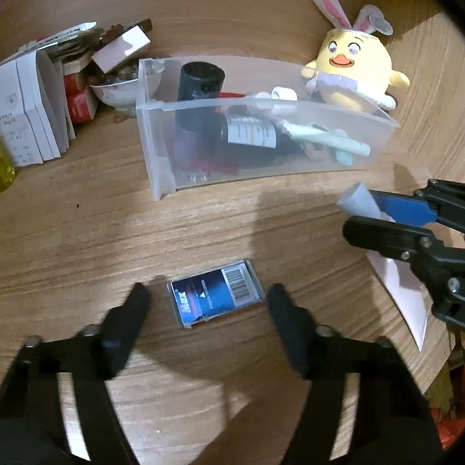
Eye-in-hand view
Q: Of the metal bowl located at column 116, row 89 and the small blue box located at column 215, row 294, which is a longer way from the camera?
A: The metal bowl lies farther out.
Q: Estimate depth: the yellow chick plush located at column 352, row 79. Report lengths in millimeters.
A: Around 223 mm.
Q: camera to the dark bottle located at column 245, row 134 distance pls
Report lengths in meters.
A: I'd say 0.141 m.
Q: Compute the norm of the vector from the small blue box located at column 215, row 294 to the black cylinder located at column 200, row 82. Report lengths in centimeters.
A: It's about 12.0 cm.
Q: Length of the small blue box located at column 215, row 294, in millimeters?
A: close to 52 mm
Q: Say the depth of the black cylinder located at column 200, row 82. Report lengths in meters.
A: It's about 0.102 m away.
